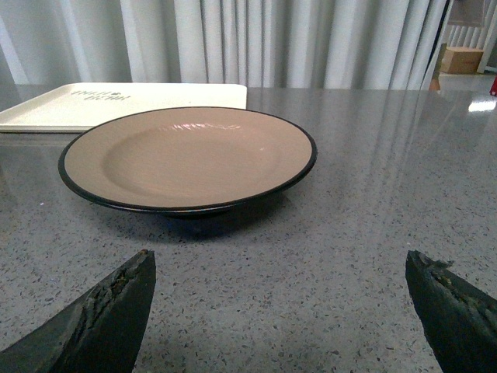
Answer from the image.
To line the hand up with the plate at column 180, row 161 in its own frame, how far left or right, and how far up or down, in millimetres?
left by 78 millimetres / down by 62 millimetres
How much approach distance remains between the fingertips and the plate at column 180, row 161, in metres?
approx. 0.211 metres
